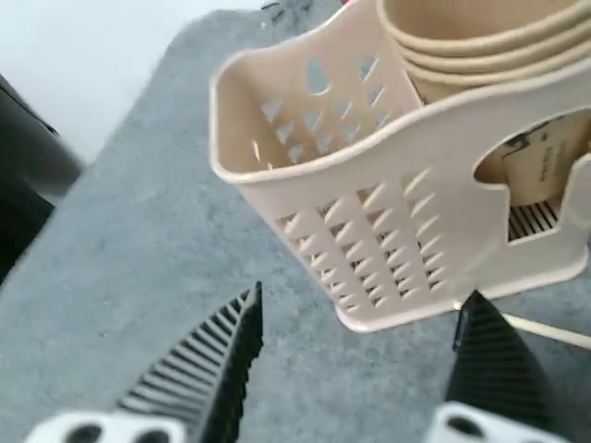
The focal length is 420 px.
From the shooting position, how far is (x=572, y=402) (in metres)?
0.201

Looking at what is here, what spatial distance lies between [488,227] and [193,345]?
0.477ft

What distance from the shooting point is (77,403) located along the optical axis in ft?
1.020

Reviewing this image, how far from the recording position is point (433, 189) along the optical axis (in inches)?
6.39

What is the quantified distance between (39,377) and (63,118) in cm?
80.8

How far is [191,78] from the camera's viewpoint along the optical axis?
0.503 metres

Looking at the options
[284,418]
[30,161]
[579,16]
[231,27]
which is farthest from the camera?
[30,161]

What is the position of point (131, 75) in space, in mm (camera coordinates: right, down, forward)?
(-291, -263, 748)

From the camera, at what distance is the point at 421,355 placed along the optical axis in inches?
9.40

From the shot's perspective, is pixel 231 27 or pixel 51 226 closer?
pixel 51 226

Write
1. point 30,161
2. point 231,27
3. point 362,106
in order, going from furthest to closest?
point 30,161, point 231,27, point 362,106

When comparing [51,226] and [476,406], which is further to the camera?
[51,226]

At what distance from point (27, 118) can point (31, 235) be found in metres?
0.310

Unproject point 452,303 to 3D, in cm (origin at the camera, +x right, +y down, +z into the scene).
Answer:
(9.3, 4.7, 24.5)

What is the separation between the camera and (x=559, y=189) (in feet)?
0.596

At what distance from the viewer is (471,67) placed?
5.15 inches

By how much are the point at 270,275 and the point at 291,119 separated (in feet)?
0.432

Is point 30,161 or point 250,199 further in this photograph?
point 30,161

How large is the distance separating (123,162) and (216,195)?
153 millimetres

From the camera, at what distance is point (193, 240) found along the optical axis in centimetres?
35.7

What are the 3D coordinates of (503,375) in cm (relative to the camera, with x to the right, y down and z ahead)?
(4.4, 3.2, 8.7)

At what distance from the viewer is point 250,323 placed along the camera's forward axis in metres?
0.114

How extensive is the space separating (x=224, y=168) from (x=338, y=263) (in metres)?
0.073
